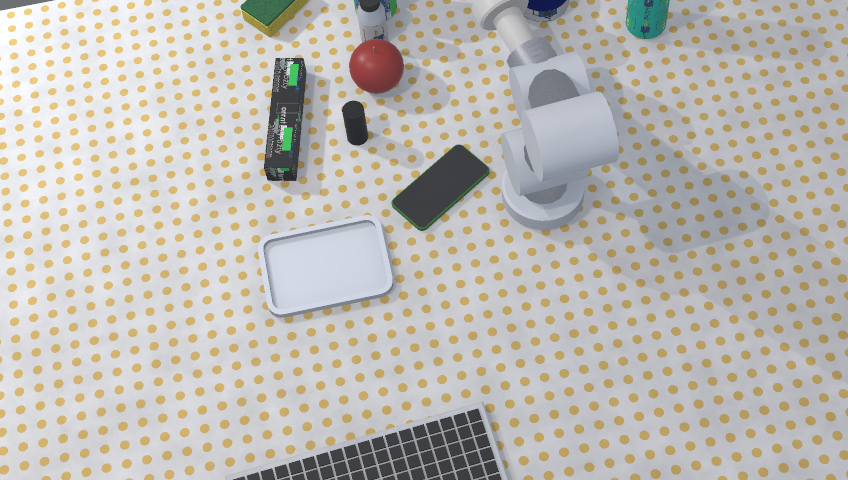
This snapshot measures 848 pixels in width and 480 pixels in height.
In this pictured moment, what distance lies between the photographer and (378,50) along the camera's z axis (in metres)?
2.14

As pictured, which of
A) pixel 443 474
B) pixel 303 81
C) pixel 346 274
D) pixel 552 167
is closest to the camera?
pixel 552 167

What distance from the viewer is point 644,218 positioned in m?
2.07

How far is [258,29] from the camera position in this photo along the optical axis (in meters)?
2.26

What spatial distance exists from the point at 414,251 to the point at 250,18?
48.3 cm

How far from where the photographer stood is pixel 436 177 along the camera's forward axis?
211.2 cm

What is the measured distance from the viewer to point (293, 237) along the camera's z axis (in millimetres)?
2083

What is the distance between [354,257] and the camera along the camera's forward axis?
206.2 cm

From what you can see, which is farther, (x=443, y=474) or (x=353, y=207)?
(x=353, y=207)

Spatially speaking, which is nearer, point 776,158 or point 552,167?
point 552,167

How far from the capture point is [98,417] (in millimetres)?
1971

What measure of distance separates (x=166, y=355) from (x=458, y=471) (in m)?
0.45

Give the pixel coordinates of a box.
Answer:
(285, 119)

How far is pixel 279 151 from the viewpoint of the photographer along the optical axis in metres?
2.11

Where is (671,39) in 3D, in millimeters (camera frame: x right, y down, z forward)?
(381, -309, 2215)

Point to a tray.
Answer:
(325,266)

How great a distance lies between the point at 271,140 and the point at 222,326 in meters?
0.29

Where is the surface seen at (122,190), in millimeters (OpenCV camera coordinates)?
(-448, -74, 2141)

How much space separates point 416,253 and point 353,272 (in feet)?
0.31
